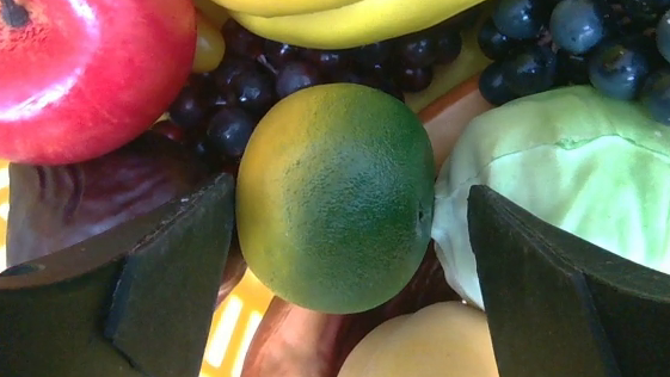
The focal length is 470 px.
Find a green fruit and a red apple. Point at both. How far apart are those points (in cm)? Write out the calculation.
Green fruit: at (336, 180), depth ≈ 12.3 cm
Red apple: at (80, 22), depth ≈ 11.1 cm
Offset across the image ≈ 7.3 cm
Depth offset = 12.3 − 11.1 = 1.2 cm
Straight-line distance = √(offset across the image² + depth offset²) = √(7.3² + 1.2²) = 7.4 cm
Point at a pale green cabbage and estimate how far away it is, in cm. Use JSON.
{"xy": [622, 180], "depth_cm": 12.1}
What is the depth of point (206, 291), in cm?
12.1
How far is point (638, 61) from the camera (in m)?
0.128
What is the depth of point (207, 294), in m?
0.123
